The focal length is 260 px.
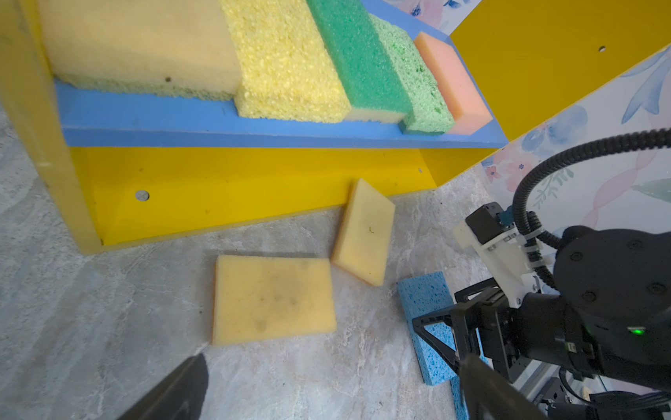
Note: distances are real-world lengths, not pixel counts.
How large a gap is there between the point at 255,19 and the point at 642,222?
0.781 m

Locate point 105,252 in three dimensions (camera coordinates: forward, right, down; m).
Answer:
(0.203, -0.180, 0.031)

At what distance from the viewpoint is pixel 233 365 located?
0.220m

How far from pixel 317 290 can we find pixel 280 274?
0.138 ft

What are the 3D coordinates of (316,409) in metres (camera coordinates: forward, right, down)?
(0.242, -0.018, 0.175)

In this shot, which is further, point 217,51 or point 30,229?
point 30,229

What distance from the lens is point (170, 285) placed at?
21.9 centimetres

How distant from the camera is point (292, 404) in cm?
23.3

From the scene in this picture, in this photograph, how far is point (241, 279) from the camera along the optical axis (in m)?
0.232

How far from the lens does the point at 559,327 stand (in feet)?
0.735

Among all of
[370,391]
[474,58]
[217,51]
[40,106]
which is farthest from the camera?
[474,58]

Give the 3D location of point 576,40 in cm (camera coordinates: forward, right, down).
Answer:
(34.4, 30.3, -19.9)

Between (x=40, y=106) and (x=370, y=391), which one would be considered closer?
(x=40, y=106)

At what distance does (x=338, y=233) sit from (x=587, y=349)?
0.248 m

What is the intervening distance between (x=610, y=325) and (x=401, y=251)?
0.796 feet

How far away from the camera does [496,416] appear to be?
2.88 inches

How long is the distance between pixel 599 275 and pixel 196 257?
307 mm

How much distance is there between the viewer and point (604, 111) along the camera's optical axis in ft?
1.918

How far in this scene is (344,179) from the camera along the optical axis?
1.218 ft

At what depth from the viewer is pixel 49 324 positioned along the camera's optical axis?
0.566 ft

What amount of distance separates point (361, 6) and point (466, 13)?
0.605m

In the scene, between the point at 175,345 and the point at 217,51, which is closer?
the point at 217,51

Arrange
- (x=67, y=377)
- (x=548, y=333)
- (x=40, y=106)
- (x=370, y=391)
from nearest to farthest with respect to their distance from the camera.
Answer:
(x=40, y=106) < (x=67, y=377) < (x=548, y=333) < (x=370, y=391)
